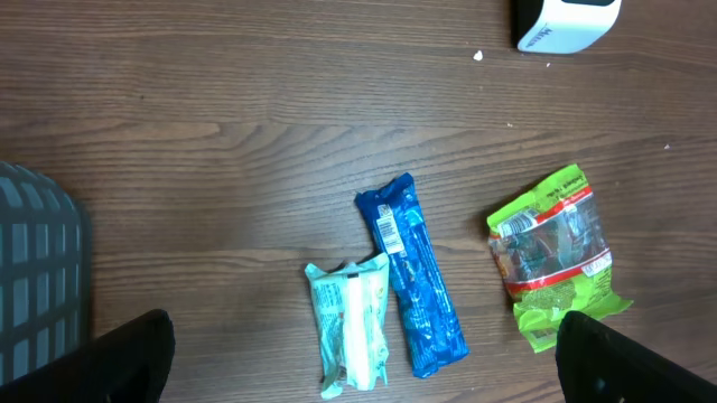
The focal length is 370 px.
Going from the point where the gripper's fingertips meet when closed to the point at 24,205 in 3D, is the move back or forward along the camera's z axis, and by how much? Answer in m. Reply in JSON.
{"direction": "forward", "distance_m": 0.124}

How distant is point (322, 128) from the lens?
1.217ft

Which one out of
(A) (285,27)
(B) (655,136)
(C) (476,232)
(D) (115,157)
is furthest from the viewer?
(B) (655,136)

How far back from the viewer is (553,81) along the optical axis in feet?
1.39

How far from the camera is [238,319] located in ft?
1.14

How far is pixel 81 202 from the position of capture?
327mm

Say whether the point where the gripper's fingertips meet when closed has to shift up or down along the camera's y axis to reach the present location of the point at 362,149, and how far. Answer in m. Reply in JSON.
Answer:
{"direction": "up", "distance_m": 0.089}

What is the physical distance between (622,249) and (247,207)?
43.4 centimetres

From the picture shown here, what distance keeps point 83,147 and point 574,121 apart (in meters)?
0.52

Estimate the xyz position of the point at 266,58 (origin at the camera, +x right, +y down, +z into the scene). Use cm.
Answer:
(-9.4, -14.5, 36.4)

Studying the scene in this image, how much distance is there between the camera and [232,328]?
34.7cm

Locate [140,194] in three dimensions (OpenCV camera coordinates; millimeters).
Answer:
(-204, -8, 337)

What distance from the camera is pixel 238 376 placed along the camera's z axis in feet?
1.13

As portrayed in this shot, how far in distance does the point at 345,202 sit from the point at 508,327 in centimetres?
22.7

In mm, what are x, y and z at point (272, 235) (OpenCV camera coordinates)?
(-85, 32, 357)

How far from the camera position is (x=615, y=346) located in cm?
7.2

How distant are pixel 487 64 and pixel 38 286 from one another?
1.458ft

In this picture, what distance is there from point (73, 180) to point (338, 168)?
0.24 meters

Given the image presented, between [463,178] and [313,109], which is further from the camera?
[463,178]

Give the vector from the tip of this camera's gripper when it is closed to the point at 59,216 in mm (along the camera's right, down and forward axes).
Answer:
(-215, -24, 164)

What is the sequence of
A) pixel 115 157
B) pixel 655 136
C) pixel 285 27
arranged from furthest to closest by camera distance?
1. pixel 655 136
2. pixel 285 27
3. pixel 115 157

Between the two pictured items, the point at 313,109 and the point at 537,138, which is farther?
the point at 537,138

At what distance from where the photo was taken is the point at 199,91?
35.1 cm

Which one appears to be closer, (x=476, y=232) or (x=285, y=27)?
(x=285, y=27)

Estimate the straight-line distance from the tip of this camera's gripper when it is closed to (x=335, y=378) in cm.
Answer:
27.7

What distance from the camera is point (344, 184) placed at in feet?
1.22

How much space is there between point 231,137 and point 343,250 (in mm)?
157
